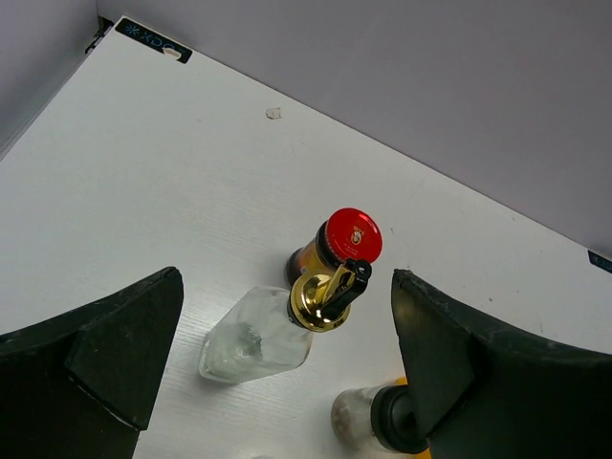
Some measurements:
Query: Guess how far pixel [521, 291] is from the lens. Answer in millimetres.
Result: 655 millimetres from the camera.
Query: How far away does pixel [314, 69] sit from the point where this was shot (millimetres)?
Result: The depth is 580 millimetres.
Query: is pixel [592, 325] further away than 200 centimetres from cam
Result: no
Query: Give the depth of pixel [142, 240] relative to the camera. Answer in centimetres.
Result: The depth is 44 centimetres.
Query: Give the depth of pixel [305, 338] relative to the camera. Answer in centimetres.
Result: Somewhere near 25 centimetres.
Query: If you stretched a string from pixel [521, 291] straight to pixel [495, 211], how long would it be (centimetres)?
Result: 16 centimetres or so.
